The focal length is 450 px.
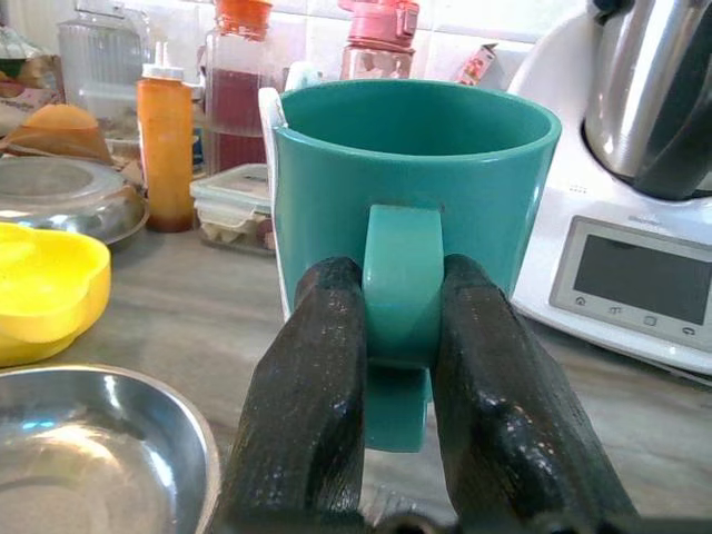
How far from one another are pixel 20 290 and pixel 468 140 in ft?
1.029

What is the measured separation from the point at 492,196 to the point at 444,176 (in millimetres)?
14

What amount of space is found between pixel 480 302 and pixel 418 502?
18.2 cm

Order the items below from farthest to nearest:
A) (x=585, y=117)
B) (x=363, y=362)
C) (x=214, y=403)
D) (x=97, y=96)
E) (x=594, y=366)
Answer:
1. (x=97, y=96)
2. (x=585, y=117)
3. (x=594, y=366)
4. (x=214, y=403)
5. (x=363, y=362)

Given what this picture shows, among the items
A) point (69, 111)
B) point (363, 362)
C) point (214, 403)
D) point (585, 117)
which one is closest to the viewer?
point (363, 362)

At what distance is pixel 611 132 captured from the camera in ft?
1.324

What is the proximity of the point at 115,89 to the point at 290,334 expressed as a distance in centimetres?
83.4

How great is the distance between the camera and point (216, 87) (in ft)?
1.890

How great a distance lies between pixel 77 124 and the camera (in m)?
0.527

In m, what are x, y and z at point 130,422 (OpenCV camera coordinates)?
(-0.107, 0.077, 0.214)

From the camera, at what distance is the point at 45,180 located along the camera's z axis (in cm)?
40.6

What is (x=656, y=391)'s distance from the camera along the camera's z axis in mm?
331

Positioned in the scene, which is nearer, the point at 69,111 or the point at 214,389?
the point at 214,389

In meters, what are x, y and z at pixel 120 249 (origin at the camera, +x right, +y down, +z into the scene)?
(-0.224, -0.010, 0.431)

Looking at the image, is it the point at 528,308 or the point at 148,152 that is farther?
the point at 148,152

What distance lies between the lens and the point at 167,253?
0.441m

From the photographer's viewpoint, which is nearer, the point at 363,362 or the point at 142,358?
the point at 363,362

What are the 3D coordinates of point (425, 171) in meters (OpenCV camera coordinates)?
(0.014, -0.018, 0.091)

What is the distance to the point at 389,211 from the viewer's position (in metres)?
0.093

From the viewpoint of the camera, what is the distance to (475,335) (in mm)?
66

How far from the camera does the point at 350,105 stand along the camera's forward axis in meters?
0.161

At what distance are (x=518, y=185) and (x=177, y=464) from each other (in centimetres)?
17.9

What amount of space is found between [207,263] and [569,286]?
321mm
